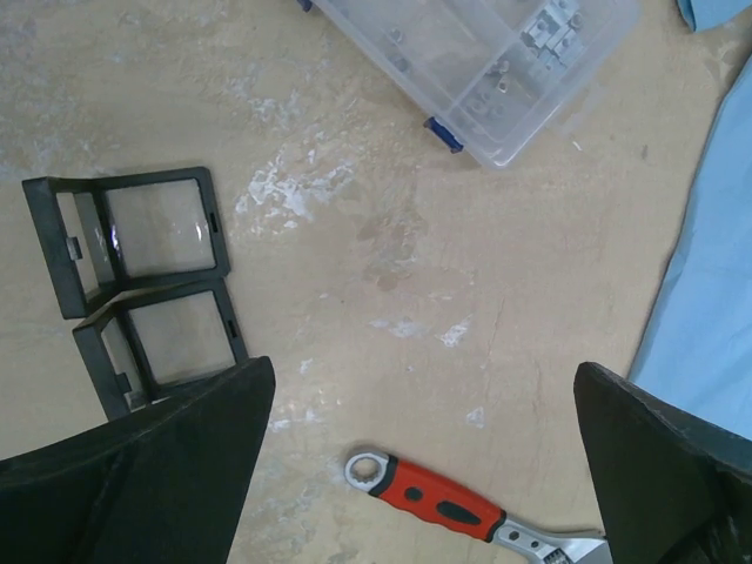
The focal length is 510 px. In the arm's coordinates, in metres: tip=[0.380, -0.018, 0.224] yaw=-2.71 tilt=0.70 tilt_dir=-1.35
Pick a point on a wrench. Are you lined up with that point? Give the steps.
Wrench: pixel (395, 481)
Going straight down, the gripper lands at: (382, 272)
Error right in the image: about 0.007 m
Error up in the image: about -0.154 m
Image right, in the arm's axes = (cos(yaw), sin(yaw)) = (cos(-2.71), sin(-2.71)) = (-0.908, -0.418)
Image up, in the arm's axes = (-sin(yaw), cos(yaw)) = (0.418, -0.908)
Move = error right * image right + error up * image up = 0.007 * (-0.908, -0.418) + (-0.154) * (0.418, -0.908) = (-0.071, 0.137) m
Goal = tip + move = (0.380, -0.018) + (-0.071, 0.137) = (0.309, 0.119) m
Length of the move = sqrt((-0.071)^2 + 0.137^2) = 0.154 m
Lined up (within 0.02 m)? 0.154 >= 0.02, so no
